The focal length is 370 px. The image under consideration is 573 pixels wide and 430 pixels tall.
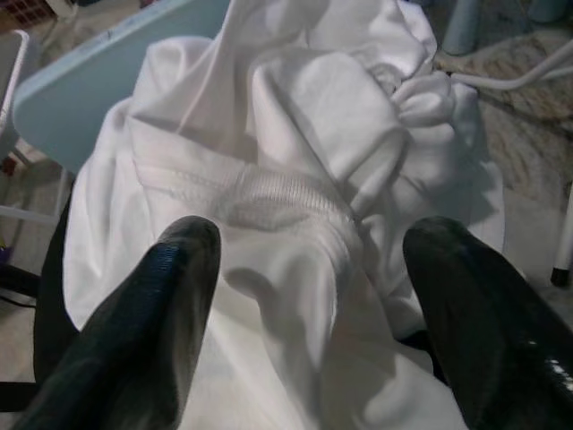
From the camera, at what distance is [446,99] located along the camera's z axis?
21.2 centimetres

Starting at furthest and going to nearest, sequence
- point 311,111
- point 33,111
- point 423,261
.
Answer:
point 33,111 > point 311,111 > point 423,261

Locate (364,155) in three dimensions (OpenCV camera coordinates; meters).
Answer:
(0.036, -0.028, 0.176)

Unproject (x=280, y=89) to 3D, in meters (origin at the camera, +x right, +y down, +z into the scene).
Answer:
(-0.005, -0.068, 0.197)

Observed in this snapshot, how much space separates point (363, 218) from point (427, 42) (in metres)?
0.13

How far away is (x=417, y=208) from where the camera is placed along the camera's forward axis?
204mm

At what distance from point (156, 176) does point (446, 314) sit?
12.2 centimetres

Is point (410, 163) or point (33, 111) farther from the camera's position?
point (33, 111)

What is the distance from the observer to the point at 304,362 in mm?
111

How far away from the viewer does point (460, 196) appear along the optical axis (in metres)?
0.22

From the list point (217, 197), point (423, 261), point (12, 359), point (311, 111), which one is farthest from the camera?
point (12, 359)

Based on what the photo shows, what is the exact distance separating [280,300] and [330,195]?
0.182ft

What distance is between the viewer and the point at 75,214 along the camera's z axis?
0.853 ft

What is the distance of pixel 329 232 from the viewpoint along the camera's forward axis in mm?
136

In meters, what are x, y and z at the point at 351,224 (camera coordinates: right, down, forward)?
(0.024, 0.004, 0.145)

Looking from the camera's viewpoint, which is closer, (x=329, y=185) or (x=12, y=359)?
(x=329, y=185)

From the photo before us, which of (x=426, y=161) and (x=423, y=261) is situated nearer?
(x=423, y=261)

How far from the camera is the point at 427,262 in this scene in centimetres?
9.0

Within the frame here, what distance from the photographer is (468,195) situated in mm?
226

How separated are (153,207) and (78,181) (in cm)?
16.4

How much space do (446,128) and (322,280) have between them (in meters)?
0.13

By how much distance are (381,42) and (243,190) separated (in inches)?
5.79

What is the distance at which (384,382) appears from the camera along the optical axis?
0.14 metres
